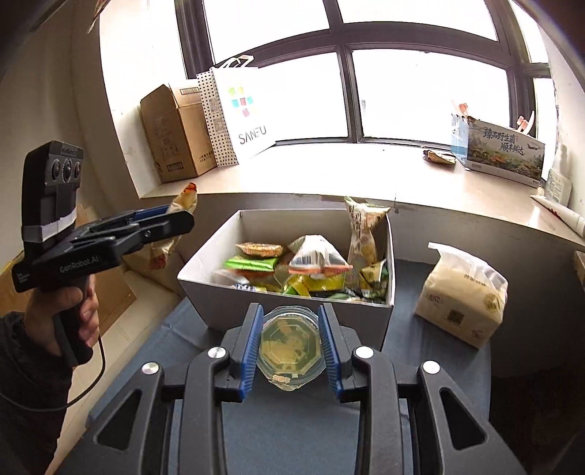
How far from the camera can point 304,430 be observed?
210 millimetres

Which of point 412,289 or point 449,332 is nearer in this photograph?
point 449,332

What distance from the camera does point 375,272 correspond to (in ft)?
0.887

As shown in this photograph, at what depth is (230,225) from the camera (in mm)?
424

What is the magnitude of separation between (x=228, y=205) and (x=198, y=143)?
372mm

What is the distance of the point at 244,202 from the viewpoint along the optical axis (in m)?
0.519

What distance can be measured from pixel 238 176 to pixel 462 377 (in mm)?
704

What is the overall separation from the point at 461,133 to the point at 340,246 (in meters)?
0.546

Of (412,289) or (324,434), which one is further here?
(412,289)

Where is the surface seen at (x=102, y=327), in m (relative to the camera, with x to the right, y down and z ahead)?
(-0.771, 0.311, 0.658)

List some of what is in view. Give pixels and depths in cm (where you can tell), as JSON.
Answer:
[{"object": "clear-wrapped round yellow pastry", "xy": [290, 347]}, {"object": "brown carton", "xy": [176, 132], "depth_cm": 65.1}, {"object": "soft tissue pack", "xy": [463, 294], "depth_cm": 23.1}, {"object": "bag", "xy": [185, 197], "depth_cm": 17.0}, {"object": "printed box", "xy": [505, 150]}, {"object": "tall green-and-white packet", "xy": [362, 230], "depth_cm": 31.9}]

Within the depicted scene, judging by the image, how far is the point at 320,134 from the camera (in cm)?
89.5

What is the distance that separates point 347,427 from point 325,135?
1005 millimetres

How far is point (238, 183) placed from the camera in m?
0.575

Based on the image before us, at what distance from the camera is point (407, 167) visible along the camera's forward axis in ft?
1.629

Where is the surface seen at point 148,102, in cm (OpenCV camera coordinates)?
(-53.2, -57.4, 58.8)

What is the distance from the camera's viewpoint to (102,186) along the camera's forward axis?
0.890 m

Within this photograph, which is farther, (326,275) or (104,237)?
(326,275)
